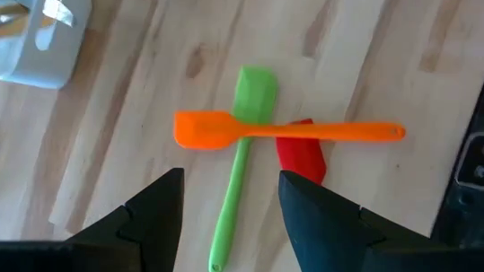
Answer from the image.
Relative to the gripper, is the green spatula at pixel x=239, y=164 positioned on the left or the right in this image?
right
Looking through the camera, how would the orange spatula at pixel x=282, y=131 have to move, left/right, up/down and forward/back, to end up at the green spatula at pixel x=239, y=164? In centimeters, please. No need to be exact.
4 centimeters to the left, 3 centimeters down, 2 centimeters forward
